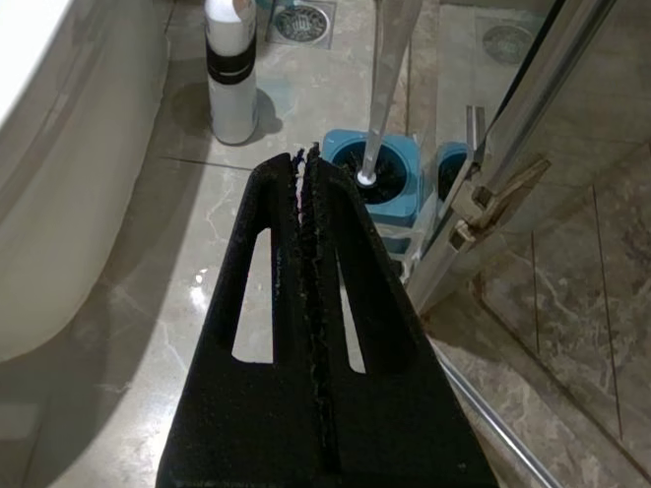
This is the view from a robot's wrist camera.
- camera distance: point [327, 22] less than point [613, 325]?
- No
- Need depth of point [575, 437] from the camera.
- Approximately 27.7 inches
- Find how much deeper point [522, 455] is than point [3, 278] in this image.
- Approximately 4.4 inches
- What's the depth to point [86, 14]?
- Approximately 17.6 inches
- Roughly how far is point [352, 78] from point [522, 455] in the actual scene?
- Approximately 21.8 inches
